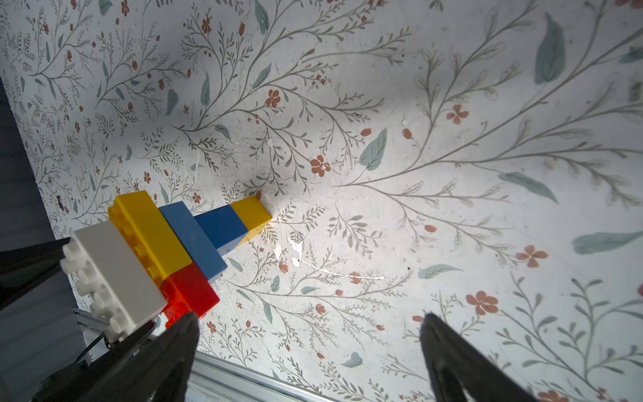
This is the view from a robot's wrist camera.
[request] how far should the hand go to the side and up or down to be in front of the yellow lego brick located at (137,218)
(1) 118 mm right, 9 mm up
(2) 118 mm left, 9 mm up
[reply] 2
[request] How much more forward travel do the fingers need to be level with the blue brick located at (199,247)?
(1) 35 mm
(2) 73 mm
[reply] 2
[request] How far do I shift left or right to line up with the blue brick located at (199,247)?
(1) 86 mm left
(2) 86 mm right
[reply] 1
[request] If the hand keeps moving straight where it points, how far until the fingertips are level with the yellow lego brick located at (137,218)?
(1) 65 mm
(2) 235 mm
(3) 124 mm
[reply] 1
